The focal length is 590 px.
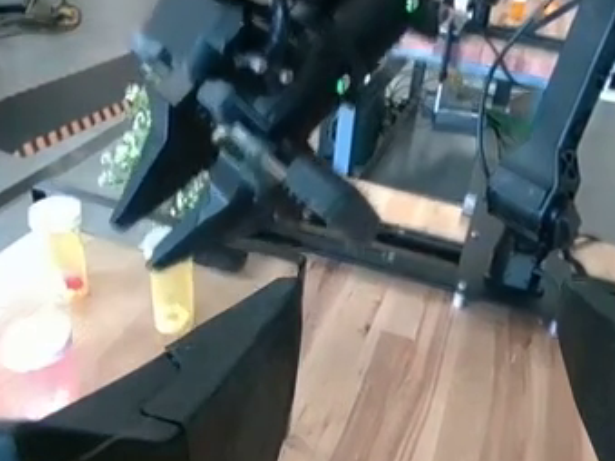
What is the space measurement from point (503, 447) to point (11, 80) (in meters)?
3.162

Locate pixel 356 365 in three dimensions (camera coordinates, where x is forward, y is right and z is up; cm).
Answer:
(54.5, 4.7, -12.4)

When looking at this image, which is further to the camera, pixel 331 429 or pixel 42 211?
pixel 331 429

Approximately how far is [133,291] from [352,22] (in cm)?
23.2

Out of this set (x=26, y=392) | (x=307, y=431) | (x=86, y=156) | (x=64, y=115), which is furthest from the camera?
(x=64, y=115)

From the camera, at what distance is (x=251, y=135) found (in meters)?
0.259

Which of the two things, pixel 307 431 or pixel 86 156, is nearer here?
pixel 307 431

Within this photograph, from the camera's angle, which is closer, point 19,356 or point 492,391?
point 19,356

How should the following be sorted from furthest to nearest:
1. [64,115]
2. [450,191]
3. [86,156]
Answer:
[64,115] → [86,156] → [450,191]

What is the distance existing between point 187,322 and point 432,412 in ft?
0.799

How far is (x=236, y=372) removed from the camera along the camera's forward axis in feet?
0.239

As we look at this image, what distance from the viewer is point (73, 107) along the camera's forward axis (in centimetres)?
284.8

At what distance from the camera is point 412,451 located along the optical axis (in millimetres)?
472

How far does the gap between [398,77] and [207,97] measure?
2.441 metres

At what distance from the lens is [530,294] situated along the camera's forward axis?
1.970 feet

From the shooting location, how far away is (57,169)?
2401 millimetres

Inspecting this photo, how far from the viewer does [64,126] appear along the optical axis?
270.6cm

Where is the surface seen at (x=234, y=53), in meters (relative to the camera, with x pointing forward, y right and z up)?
(0.260, -0.031, 0.077)

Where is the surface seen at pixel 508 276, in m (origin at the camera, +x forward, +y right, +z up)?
(0.601, 0.213, -0.049)

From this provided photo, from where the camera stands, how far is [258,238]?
694 mm

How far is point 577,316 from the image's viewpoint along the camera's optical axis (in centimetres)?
9.2

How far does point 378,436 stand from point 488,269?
9.31 inches

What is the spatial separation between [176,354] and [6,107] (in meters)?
3.079
